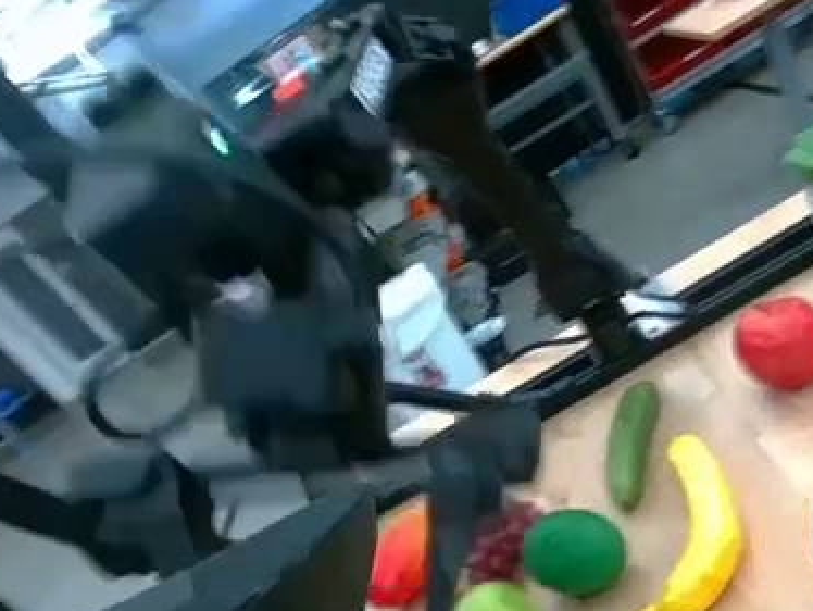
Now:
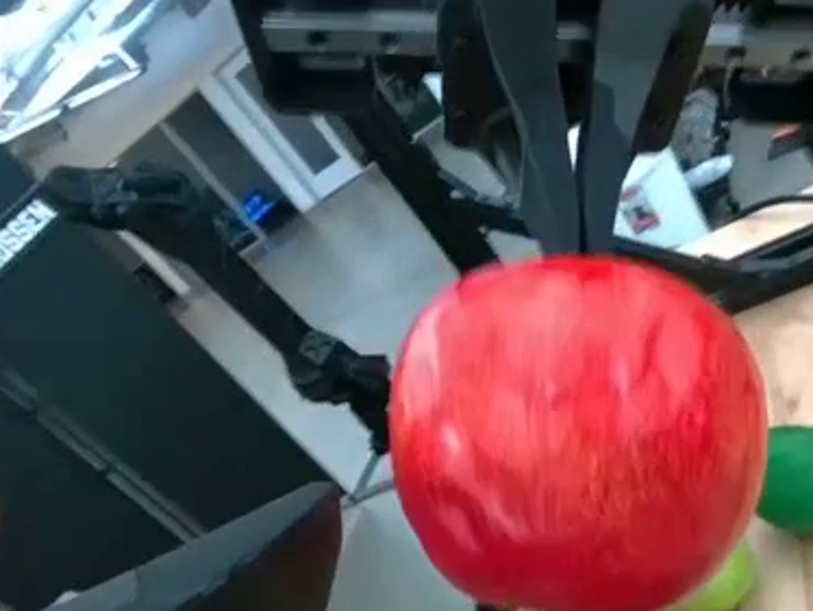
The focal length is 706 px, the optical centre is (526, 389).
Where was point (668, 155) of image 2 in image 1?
[446, 320]
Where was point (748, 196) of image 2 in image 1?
[514, 346]
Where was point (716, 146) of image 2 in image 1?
[488, 309]
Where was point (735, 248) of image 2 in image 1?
[507, 386]
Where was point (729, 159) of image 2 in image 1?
[502, 320]
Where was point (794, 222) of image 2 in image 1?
[550, 361]
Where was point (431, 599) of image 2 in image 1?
out of view
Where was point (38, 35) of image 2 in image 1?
out of view
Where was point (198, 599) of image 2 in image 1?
on the gripper
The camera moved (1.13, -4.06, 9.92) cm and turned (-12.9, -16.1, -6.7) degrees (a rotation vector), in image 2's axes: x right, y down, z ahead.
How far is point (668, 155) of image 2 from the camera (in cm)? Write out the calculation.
Match in image 1: (446, 320)
Lens distortion: small
With the camera's turn undone = (446, 320) rotated by (12.9, 16.1, 6.7) degrees = (666, 153)
Shift in x = 666 − 668 = -2 px, too small to triangulate
Depth by eye ≈ 236.1 cm
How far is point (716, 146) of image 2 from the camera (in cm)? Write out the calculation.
Match in image 1: (488, 309)
Lens distortion: small
With the camera's turn undone = (488, 309) rotated by (12.9, 16.1, 6.7) degrees = (714, 143)
Shift in y = 143 − 146 = -3 px, too small to triangulate
Depth by eye ≈ 289.8 cm
